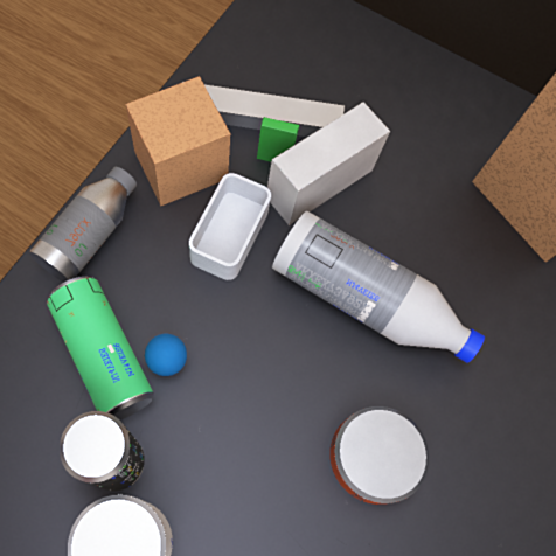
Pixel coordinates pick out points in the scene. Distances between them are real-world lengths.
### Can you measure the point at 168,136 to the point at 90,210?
10.6 cm

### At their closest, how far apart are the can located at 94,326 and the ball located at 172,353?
0.7 cm

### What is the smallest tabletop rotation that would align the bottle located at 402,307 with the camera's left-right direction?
31°

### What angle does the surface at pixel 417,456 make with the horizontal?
0°

